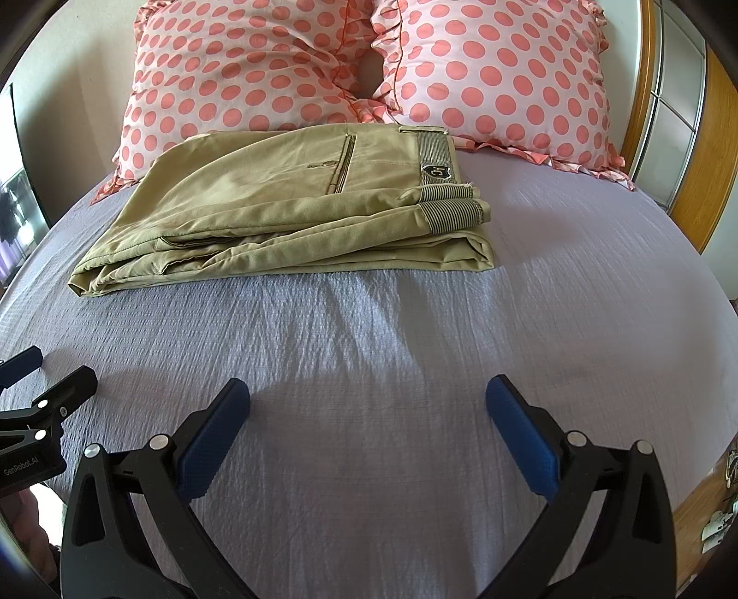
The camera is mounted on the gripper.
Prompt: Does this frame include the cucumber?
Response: nope

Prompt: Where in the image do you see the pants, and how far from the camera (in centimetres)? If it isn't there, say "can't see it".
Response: (286, 212), 15 centimetres

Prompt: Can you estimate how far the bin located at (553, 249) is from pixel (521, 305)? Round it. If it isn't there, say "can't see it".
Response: can't see it

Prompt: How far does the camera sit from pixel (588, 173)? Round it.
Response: The z-distance from the camera to pixel (588, 173) is 32 centimetres.

